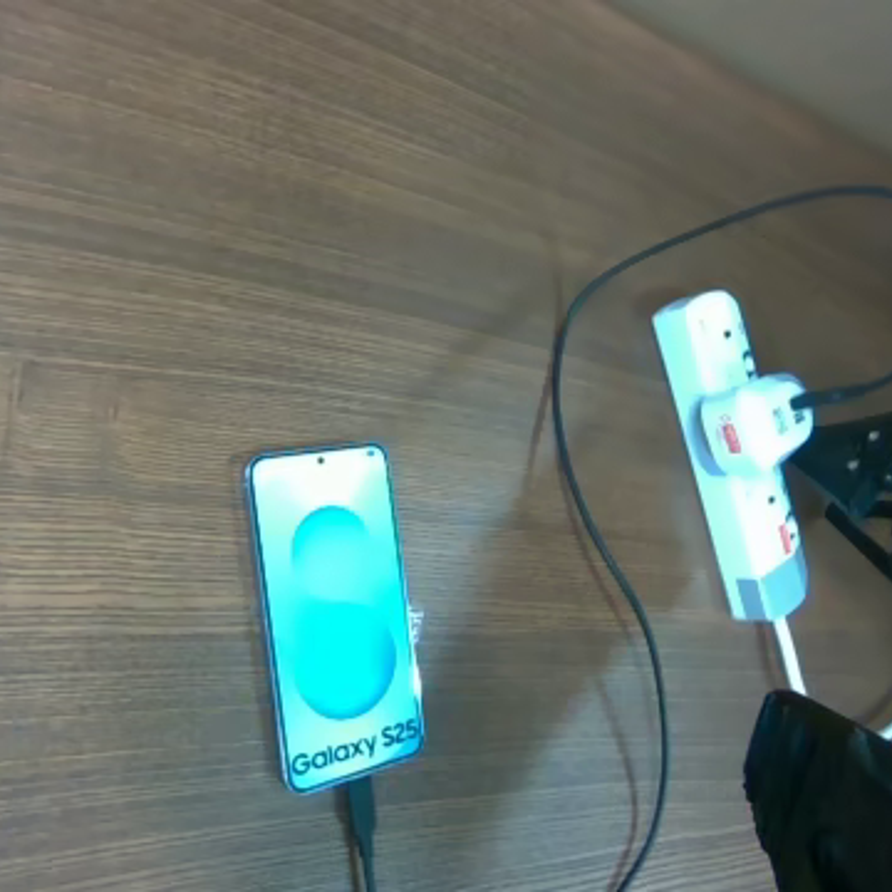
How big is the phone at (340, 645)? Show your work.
Physical size: about 14.6 cm
Edges: (316, 450), (357, 774)
Apparent size = sqrt((357 - 316)^2 + (774 - 450)^2) = 327 px
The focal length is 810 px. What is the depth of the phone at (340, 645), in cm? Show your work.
Depth = focal length * physical size / apparent size = 810 * 14.6 / 327 = 36.2 cm
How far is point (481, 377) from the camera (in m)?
0.425
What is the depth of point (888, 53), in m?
0.554
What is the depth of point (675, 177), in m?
0.524
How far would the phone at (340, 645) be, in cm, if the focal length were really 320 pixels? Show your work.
Depth = focal length * physical size / apparent size = 320 * 14.6 / 327 = 14.3 cm
